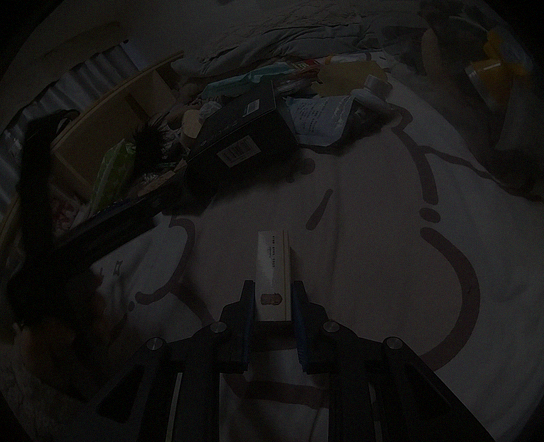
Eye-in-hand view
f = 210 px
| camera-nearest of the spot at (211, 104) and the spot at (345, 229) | spot at (345, 229) |
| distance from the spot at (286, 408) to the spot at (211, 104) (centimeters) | 38.1 |
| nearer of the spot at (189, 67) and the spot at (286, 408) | spot at (286, 408) |
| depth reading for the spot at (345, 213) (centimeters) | 13.5 |
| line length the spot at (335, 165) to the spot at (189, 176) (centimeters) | 14.2 |
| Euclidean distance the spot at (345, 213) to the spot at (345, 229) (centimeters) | 1.3 |
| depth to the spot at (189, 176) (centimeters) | 19.7 |
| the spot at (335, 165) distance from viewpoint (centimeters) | 16.8 |
